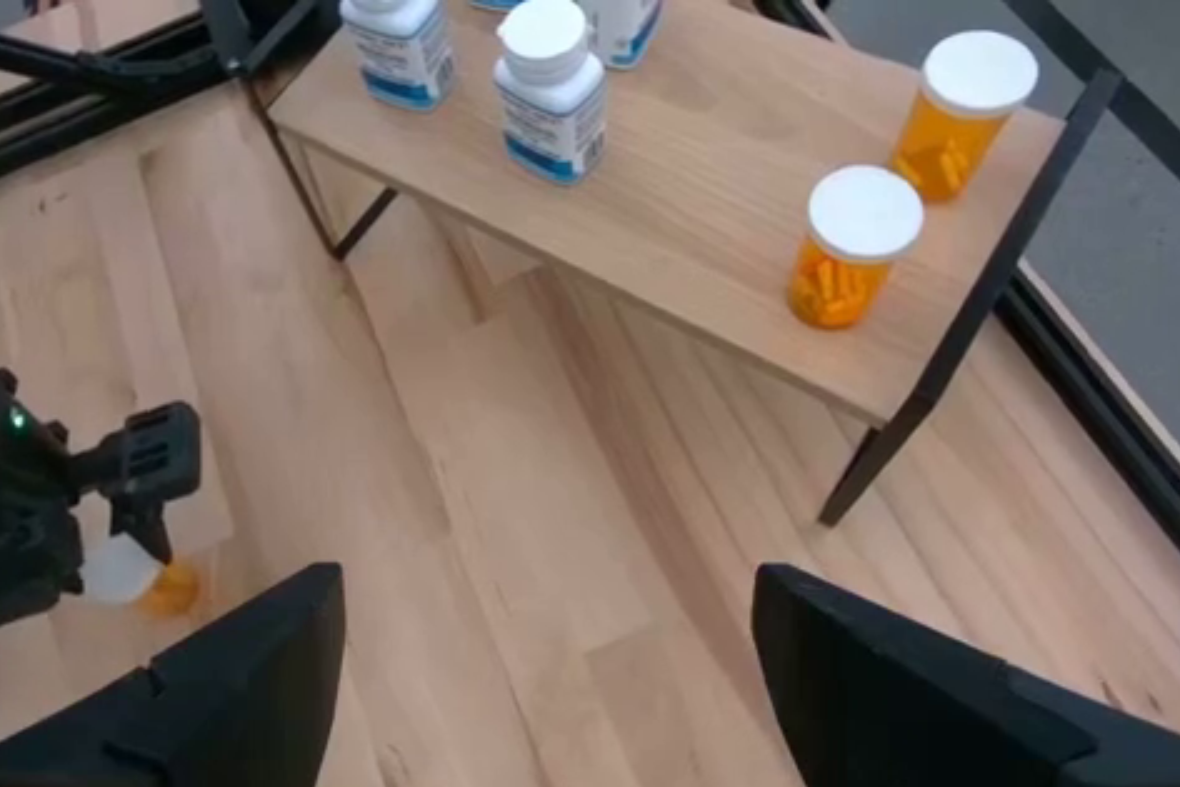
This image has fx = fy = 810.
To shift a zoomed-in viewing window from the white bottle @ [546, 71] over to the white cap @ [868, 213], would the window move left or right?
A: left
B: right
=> B
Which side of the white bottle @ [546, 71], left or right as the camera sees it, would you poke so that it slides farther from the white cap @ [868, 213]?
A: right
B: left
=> A
